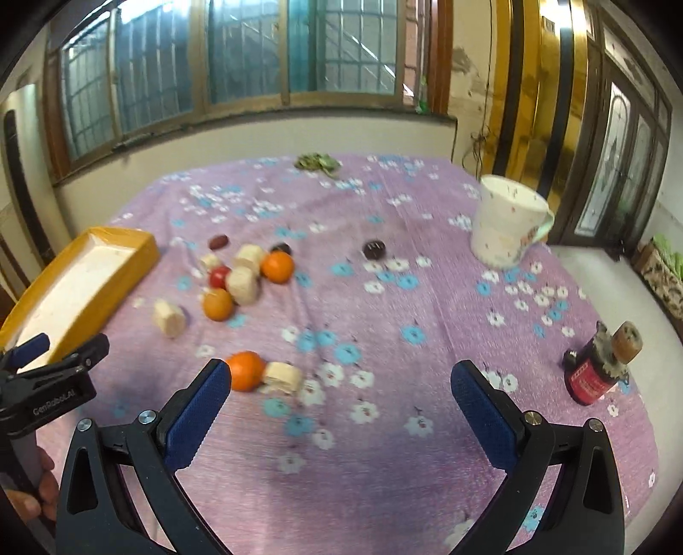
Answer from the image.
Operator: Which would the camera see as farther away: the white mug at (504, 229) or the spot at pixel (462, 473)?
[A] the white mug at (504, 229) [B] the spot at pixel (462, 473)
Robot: [A]
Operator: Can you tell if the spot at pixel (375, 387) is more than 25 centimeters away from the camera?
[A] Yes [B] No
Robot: [B]
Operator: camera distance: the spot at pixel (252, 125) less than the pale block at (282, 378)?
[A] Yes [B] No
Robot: [B]
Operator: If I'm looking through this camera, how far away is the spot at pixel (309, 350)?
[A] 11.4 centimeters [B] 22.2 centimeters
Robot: [B]
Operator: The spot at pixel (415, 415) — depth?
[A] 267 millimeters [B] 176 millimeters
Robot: [B]
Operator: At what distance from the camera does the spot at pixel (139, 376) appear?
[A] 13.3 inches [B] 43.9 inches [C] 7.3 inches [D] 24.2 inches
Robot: [C]
